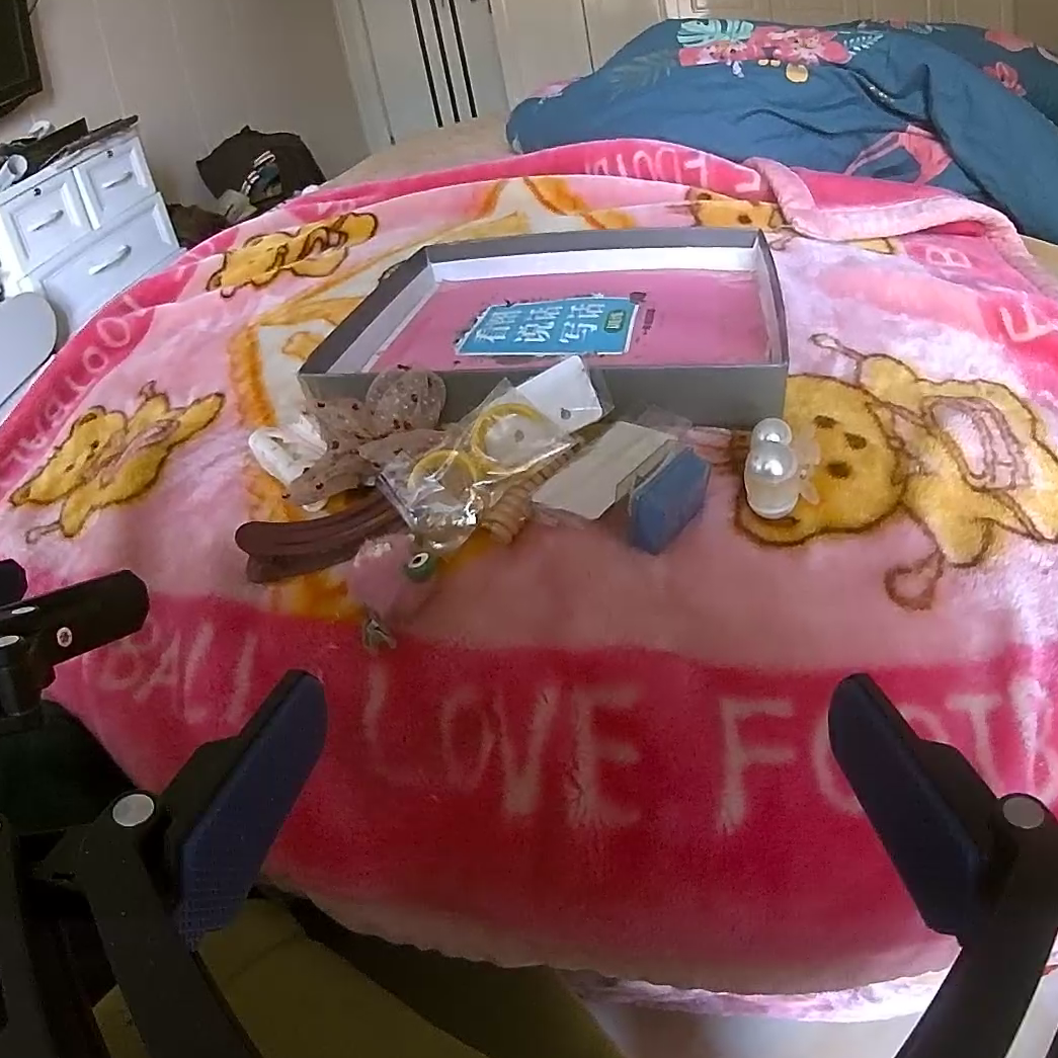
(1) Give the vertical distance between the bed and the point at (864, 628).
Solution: Approximately 0 mm.
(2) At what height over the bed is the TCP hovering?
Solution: Approximately 93 mm.
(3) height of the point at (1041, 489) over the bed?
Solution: Approximately 0 mm.
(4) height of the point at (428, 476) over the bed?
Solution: Approximately 23 mm.
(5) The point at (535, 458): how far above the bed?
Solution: Approximately 18 mm.
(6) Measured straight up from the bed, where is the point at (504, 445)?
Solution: Approximately 23 mm.
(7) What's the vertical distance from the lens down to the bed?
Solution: Approximately 210 mm.
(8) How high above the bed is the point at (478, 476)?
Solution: Approximately 19 mm.
